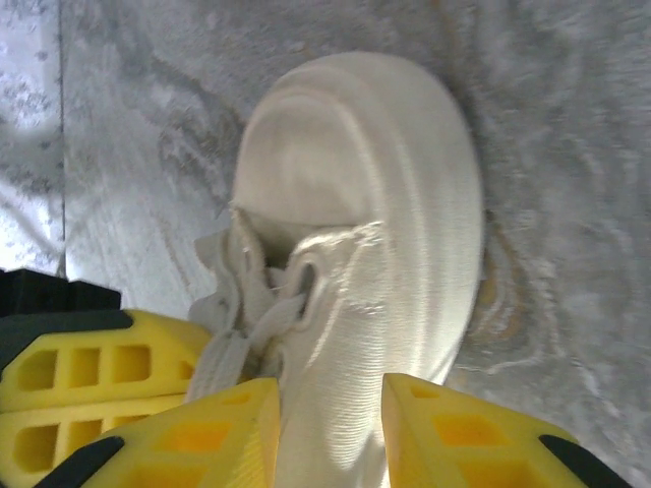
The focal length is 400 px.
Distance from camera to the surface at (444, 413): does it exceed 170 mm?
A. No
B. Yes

A.

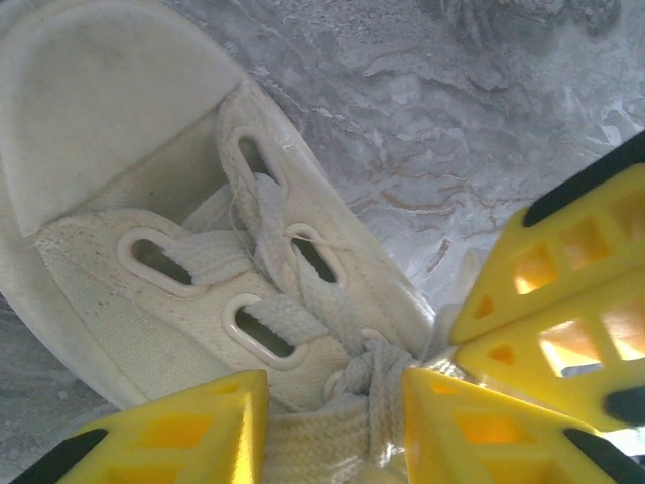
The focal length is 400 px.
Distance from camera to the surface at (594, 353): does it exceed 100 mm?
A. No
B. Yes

A.

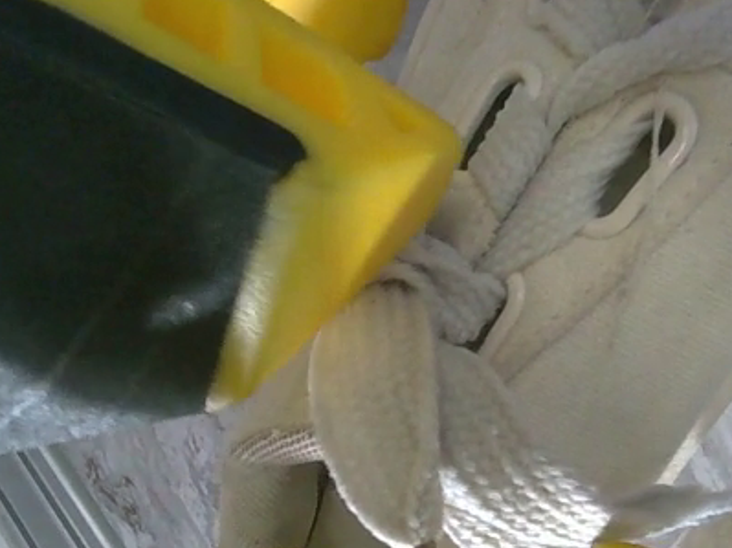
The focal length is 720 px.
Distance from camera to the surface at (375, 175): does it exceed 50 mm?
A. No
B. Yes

B.

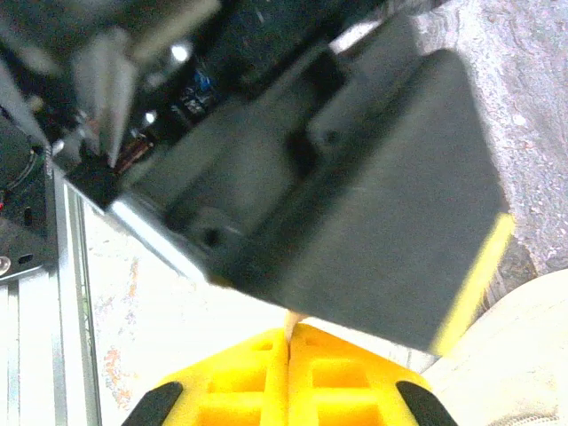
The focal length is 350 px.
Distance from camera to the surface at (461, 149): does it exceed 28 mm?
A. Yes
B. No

A.

